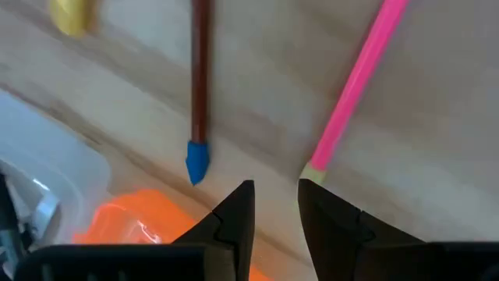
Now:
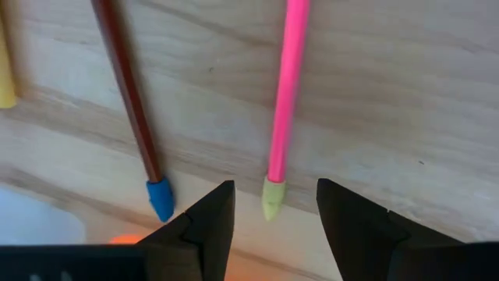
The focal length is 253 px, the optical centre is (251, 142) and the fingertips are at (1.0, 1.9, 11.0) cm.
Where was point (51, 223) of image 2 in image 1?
[79, 162]
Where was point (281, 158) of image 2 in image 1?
[330, 147]
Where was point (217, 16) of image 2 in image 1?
out of view
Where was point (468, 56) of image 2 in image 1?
out of view
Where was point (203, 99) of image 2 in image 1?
[268, 73]
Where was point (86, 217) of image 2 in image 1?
[114, 163]
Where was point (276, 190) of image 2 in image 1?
[316, 177]
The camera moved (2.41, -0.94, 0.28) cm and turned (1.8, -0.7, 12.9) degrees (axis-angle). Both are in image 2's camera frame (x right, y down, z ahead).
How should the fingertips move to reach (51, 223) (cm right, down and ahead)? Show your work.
In image 1: (79, 162)
Lens distortion: small
With the camera's turn undone = (79, 162) rotated by (-1.8, 0.7, -12.9) degrees = (92, 207)
Disparity in x = 92 - 51 = 41 px
Pixels from centre = 92 - 251 = -159 px
Depth = (focal length × move right - pixels from centre × move ahead) / disparity = (253 × 2.41 - (-159) × 0.28) / 41 = (609.73 - (-44.52)) / 41 = 654.25 / 41 = 16.0 cm
Right of the camera ≈ -12.8 cm
Down from the camera ≈ 5.2 cm
Offset = (right, down, depth) - fingertips = (-12.8, 5.2, 16.0) - (1.0, 1.9, 11.0) = (-13.8, 3.3, 5.0) cm
Between the fingers? no
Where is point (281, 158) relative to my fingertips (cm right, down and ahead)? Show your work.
In image 1: (330, 147)
Lens distortion: small
With the camera's turn undone = (330, 147) rotated by (-1.8, 0.7, -12.9) degrees = (333, 137)
Disparity in x = 333 - 281 = 52 px
Pixels from centre = 333 - 251 = 82 px
Depth = (focal length × move right - pixels from centre × move ahead) / disparity = (253 × 2.41 - 82 × 0.28) / 52 = (609.73 - 22.96) / 52 = 586.77 / 52 = 11.3 cm
Right of the camera = (x - centre x) × depth / focal length = (281 - 251) × 11.3 / 253 = 1.3 cm
Down from the camera = (y - centre y) × depth / focal length = (158 - 142) × 11.3 / 253 = 0.7 cm
Offset = (right, down, depth) - fingertips = (1.3, 0.7, 11.3) - (1.0, 1.9, 11.0) = (0.3, -1.2, 0.3) cm
Between the fingers? maybe
